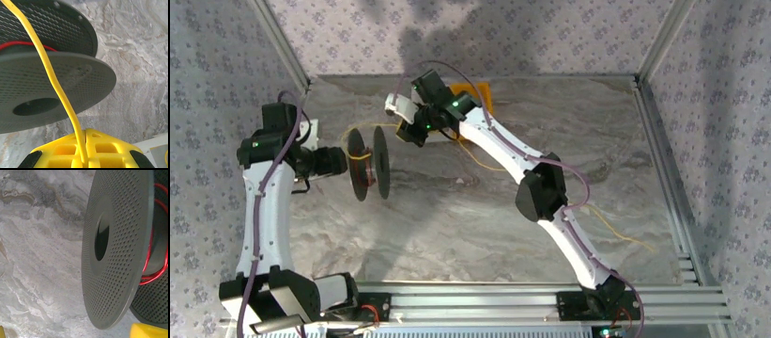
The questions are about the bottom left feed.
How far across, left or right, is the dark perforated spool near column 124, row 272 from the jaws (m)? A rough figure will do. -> right 0.04
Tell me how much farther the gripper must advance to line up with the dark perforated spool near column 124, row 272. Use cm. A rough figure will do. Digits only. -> 5
